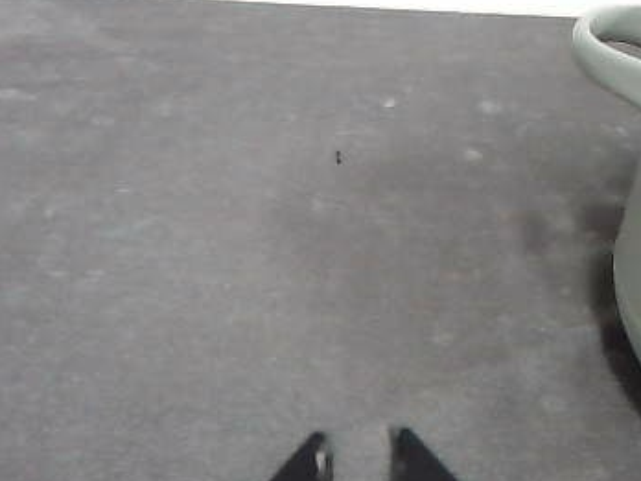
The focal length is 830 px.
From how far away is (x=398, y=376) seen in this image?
0.316 m

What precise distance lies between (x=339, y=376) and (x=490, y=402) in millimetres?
57

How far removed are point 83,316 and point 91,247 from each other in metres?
0.052

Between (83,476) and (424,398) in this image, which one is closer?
(83,476)

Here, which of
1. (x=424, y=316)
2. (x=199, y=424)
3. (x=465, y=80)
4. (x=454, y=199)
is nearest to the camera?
(x=199, y=424)

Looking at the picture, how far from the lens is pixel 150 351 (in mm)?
328

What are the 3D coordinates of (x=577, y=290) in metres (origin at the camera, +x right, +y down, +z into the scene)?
(0.114, 0.022, 0.365)

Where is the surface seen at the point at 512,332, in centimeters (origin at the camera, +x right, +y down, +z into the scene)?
(7.9, 3.8, 34.0)

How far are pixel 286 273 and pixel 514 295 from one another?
10.2 cm

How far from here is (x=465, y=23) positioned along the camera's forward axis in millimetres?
698

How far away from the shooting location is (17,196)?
0.429m

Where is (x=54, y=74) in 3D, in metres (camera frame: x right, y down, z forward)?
(-0.176, -0.110, 0.573)

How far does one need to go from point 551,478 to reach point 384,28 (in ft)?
1.569

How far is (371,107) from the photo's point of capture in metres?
0.538

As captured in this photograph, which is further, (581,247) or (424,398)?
(581,247)

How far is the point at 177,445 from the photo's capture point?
0.938 feet

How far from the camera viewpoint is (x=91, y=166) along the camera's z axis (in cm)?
45.9

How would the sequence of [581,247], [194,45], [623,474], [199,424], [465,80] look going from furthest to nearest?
1. [194,45]
2. [465,80]
3. [581,247]
4. [199,424]
5. [623,474]

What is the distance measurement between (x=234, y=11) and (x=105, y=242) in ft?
1.212

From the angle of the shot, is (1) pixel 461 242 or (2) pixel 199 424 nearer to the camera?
(2) pixel 199 424

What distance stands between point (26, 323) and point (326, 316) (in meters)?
0.119

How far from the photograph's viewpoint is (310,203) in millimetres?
429

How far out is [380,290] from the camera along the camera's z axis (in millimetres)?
364
